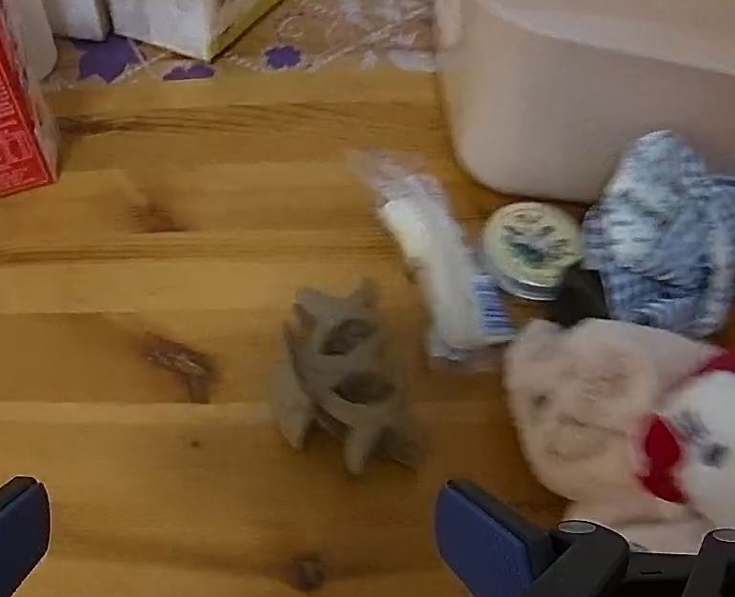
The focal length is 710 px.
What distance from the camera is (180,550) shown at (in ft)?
0.879

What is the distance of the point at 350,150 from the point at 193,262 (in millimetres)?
112

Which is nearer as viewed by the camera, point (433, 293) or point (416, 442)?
point (416, 442)

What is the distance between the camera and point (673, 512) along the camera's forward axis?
23.1 centimetres

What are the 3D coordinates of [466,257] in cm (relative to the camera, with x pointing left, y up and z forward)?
(-4.7, 1.9, 33.8)

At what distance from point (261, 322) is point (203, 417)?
0.178 feet

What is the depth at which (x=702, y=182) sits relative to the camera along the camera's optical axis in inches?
11.87

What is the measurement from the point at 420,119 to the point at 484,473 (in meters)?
0.214

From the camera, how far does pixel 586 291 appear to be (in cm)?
31.0

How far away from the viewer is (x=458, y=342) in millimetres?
316

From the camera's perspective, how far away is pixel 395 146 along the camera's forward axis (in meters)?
0.399

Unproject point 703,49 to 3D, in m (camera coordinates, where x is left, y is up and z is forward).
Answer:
(-0.260, 0.185, 0.473)

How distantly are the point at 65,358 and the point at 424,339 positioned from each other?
16.8 centimetres

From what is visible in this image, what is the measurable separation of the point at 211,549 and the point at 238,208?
0.585ft

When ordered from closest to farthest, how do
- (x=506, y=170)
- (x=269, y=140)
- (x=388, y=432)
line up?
(x=388, y=432)
(x=506, y=170)
(x=269, y=140)

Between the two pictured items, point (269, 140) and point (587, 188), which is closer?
point (587, 188)

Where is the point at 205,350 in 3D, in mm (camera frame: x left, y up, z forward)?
(74, -24, 320)

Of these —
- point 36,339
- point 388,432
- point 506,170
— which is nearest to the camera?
point 388,432

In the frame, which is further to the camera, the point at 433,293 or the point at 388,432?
the point at 433,293

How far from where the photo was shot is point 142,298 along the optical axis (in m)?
0.332

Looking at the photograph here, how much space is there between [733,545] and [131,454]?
0.253 meters

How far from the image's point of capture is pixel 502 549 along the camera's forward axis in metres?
0.110

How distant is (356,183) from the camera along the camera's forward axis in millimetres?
382
